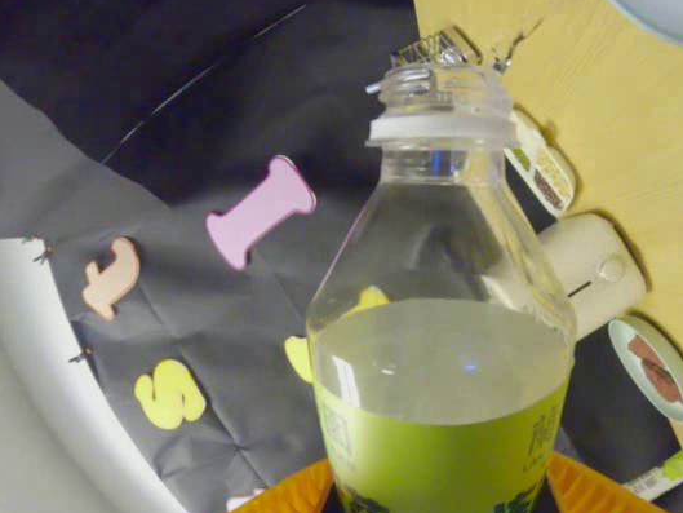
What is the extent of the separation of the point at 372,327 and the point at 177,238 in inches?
40.27

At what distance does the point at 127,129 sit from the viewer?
3.203 ft

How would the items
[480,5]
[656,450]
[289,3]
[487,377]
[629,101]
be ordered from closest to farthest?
1. [487,377]
2. [629,101]
3. [480,5]
4. [656,450]
5. [289,3]

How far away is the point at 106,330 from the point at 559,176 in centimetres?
125.6

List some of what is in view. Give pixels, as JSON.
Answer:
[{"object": "small packet", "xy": [544, 176]}, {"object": "picture lid", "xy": [652, 366]}, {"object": "green-capped marker", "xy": [673, 471]}, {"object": "clear bottle", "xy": [442, 349]}]

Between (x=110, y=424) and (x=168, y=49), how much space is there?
4.222 ft

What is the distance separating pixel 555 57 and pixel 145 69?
2.923ft

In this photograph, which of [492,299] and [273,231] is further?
[273,231]

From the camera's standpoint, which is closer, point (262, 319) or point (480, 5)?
point (480, 5)

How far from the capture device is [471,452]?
0.239 feet

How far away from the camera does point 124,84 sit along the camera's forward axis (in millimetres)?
829

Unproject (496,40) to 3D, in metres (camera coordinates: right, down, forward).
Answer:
(0.203, -0.372, 0.504)

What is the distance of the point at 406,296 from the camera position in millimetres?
78

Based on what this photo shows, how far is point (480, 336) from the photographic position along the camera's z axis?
74mm

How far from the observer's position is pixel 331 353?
0.083 metres

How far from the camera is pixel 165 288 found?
1019 millimetres

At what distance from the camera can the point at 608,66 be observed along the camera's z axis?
0.303m

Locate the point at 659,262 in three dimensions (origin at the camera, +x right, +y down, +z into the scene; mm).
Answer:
(448, 4, 468)
